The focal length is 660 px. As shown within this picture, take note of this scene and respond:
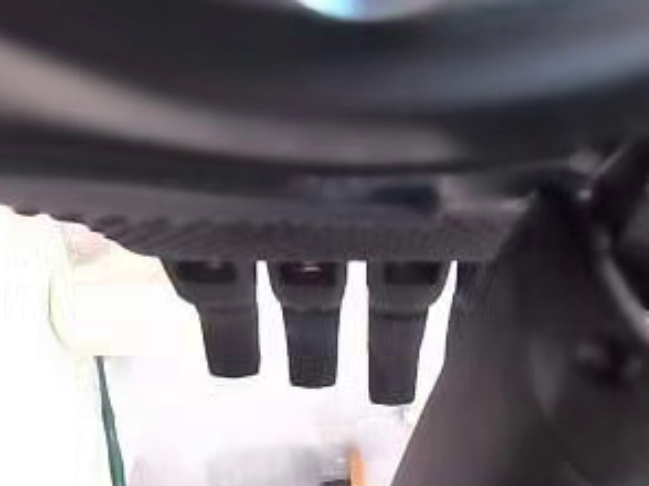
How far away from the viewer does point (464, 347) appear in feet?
0.20

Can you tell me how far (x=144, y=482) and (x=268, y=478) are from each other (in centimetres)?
13.7

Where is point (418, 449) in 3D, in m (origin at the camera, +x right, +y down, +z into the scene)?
(0.009, 0.020, 0.062)

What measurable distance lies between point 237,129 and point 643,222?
32mm

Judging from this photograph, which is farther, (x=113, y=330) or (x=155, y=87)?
(x=113, y=330)

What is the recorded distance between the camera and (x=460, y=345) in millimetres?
61

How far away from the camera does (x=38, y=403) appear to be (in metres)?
0.49

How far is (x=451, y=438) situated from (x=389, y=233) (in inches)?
2.01

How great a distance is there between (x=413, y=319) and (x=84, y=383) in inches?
19.46

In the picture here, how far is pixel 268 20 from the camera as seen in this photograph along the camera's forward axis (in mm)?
49

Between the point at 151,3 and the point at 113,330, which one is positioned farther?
the point at 113,330

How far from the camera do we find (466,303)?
0.06 metres

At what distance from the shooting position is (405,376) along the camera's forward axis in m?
0.18

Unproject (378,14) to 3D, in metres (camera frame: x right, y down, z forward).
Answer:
(0.004, -0.015, 0.048)

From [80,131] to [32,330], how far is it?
0.49 m

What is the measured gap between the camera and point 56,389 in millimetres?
525

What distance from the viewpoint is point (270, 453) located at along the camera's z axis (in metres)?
0.70

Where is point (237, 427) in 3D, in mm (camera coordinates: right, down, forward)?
(-93, 195, 686)

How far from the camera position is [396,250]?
4.42 inches

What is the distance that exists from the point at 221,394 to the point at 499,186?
0.64 meters

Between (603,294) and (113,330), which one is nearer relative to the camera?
(603,294)
